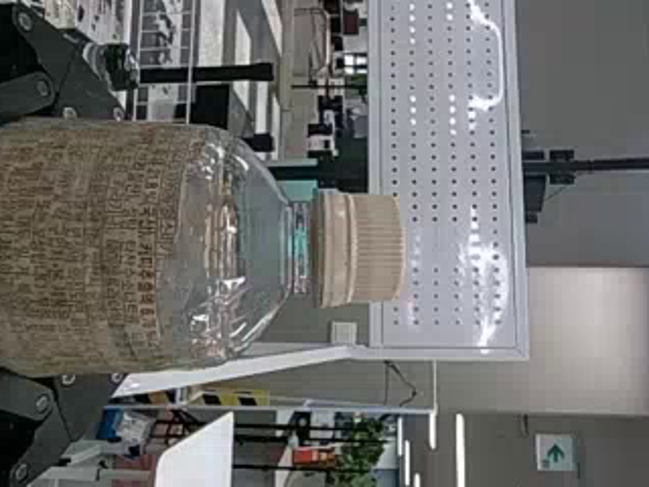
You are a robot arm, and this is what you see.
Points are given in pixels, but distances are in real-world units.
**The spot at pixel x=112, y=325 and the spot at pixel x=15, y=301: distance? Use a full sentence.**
The Euclidean distance from the spot at pixel x=112, y=325 to the spot at pixel x=15, y=301 measures 0.020 metres.

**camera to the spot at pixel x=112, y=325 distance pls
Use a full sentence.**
From the lens, the spot at pixel x=112, y=325 is about 0.091 metres away.

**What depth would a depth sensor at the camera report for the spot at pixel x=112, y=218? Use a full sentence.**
In this image, the depth of the spot at pixel x=112, y=218 is roughly 0.089 metres.

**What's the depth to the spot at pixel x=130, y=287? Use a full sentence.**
The estimated depth of the spot at pixel x=130, y=287 from the camera is 0.089 metres.

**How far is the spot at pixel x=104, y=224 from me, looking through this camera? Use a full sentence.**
In camera coordinates, the spot at pixel x=104, y=224 has a depth of 0.089 metres.

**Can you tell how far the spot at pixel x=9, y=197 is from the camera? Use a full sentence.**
The spot at pixel x=9, y=197 sits 0.089 metres from the camera.

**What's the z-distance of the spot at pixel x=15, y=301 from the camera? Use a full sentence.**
The spot at pixel x=15, y=301 has a depth from the camera of 0.089 metres.

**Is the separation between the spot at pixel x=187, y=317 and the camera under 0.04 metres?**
No.

